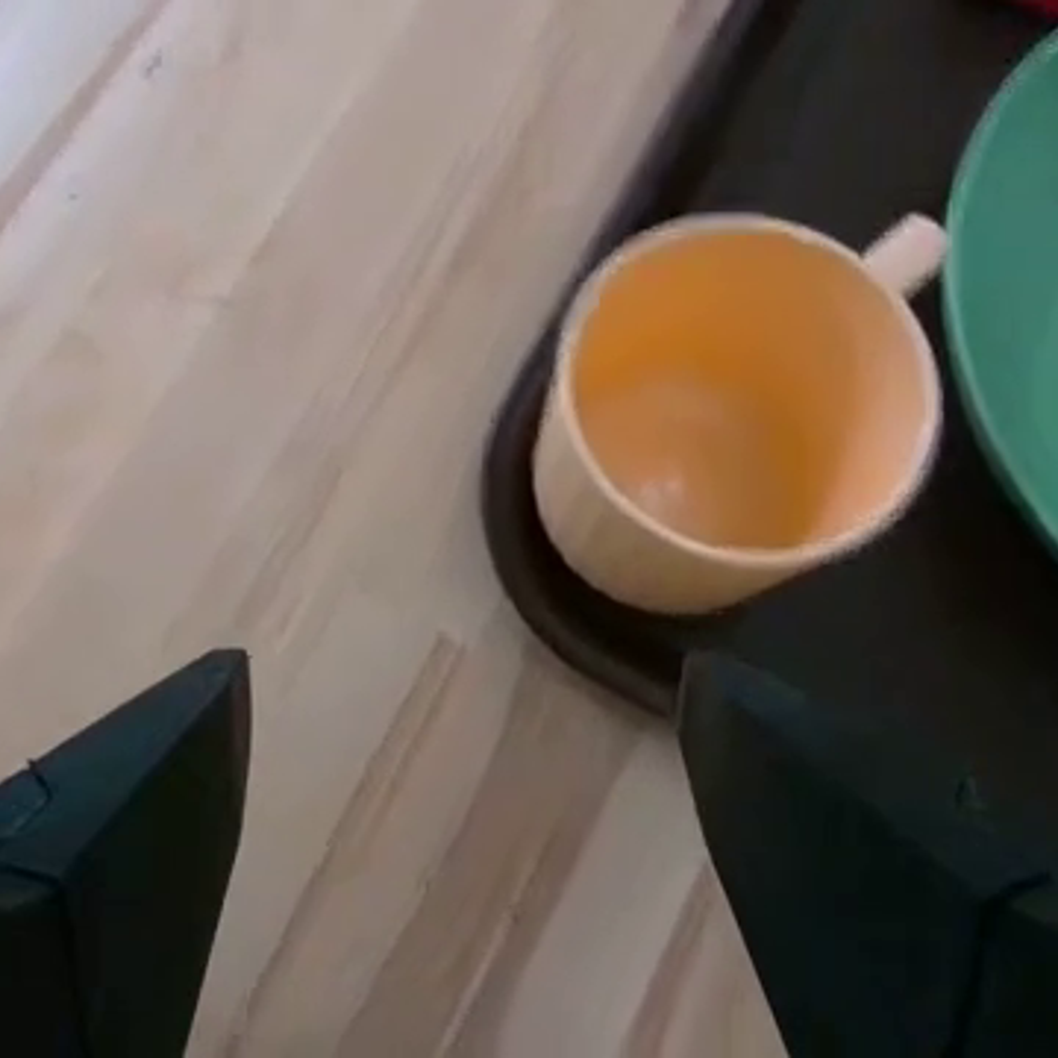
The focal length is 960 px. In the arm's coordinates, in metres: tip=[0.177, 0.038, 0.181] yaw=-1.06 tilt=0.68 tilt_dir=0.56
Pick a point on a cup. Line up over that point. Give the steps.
Cup: pixel (745, 407)
Spot straight below the gripper: (458, 804)
Offset right in the picture ≈ 0.090 m
Offset up in the picture ≈ 0.115 m
Picture right, in the arm's axes = (cos(yaw), sin(yaw)) = (cos(-1.06), sin(-1.06)) = (0.489, -0.872)
Picture up, in the arm's axes = (-sin(yaw), cos(yaw)) = (0.872, 0.489)
Move = offset right · picture right + offset up · picture up = 0.090 · (0.489, -0.872) + 0.115 · (0.872, 0.489) = (0.144, -0.022) m
Target = tip + move = (0.177, 0.038) + (0.144, -0.022) = (0.321, 0.016) m
Length of the move = √(0.144² + (-0.022)²) = 0.146 m
Lined up before moving (within 0.02 m)? 0.146 ≥ 0.02, so no
